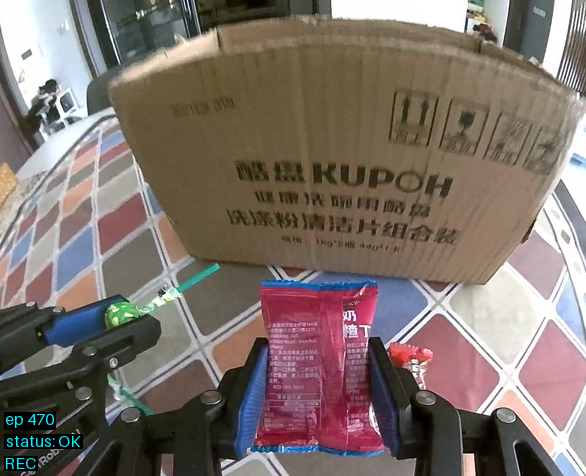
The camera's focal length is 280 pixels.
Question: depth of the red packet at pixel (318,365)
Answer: It's 101 mm away.

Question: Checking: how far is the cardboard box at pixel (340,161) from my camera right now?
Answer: Maybe 119 mm.

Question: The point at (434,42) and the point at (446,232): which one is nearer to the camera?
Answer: It's the point at (446,232).

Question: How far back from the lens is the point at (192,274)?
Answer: Estimated at 215 mm.

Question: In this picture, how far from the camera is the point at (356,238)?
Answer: The point at (356,238) sits about 158 mm away.

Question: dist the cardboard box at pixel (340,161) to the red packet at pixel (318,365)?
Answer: Estimated: 86 mm.

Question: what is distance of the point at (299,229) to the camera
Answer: The camera is 162 mm from the point at (299,229).

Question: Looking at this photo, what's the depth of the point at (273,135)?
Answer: 116 mm, roughly.

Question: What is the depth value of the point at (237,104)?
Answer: It's about 106 mm away.

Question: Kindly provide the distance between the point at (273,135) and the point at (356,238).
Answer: approx 77 mm

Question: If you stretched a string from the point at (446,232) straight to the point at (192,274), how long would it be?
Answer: Looks like 185 mm.

